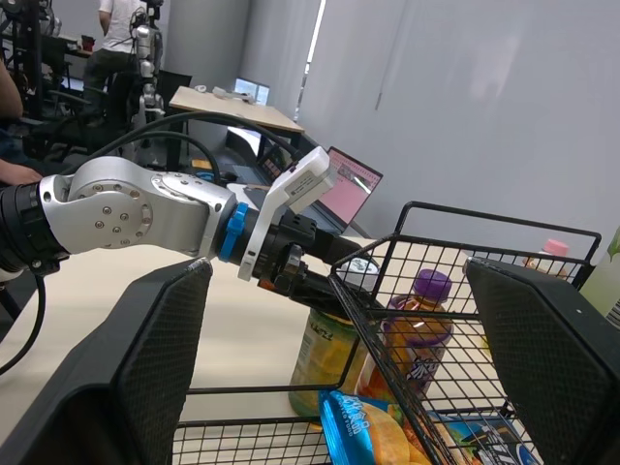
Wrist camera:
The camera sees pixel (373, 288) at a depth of 25.0 centimeters.
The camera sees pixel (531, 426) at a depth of 7.5 centimeters.
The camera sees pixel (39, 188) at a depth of 25.5 centimeters.
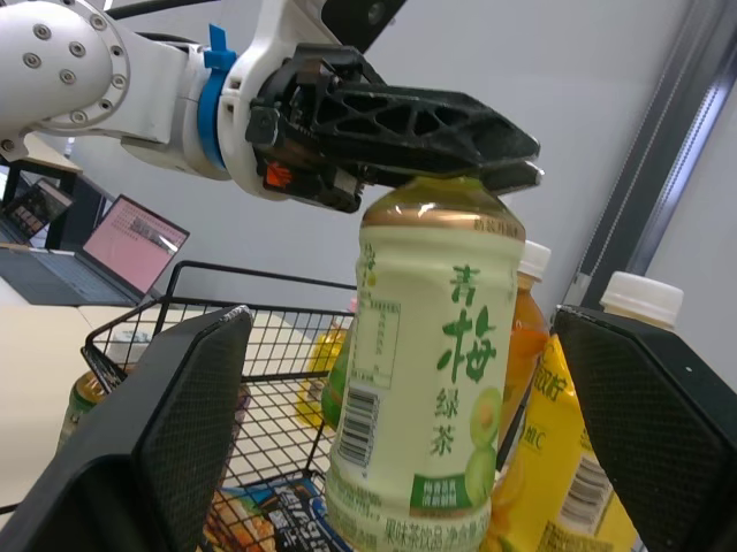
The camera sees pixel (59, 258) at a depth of 115.2 centimeters.
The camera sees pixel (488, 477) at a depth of 13.8 centimeters.
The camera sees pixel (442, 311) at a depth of 12.7 centimeters.
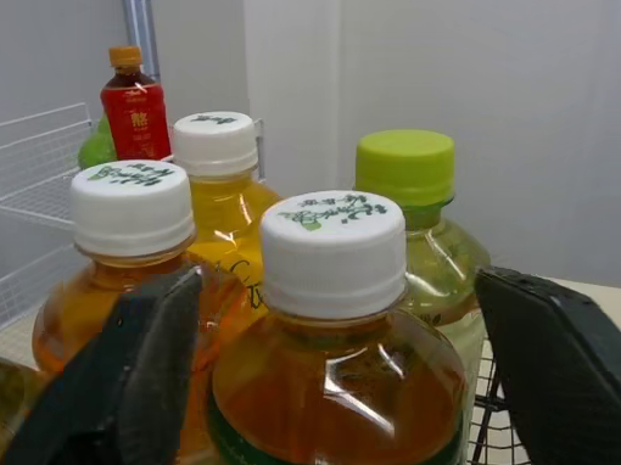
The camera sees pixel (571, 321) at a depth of 7.3 centimeters.
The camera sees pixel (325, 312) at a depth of 9.6 centimeters.
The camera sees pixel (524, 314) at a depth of 8.4 centimeters.
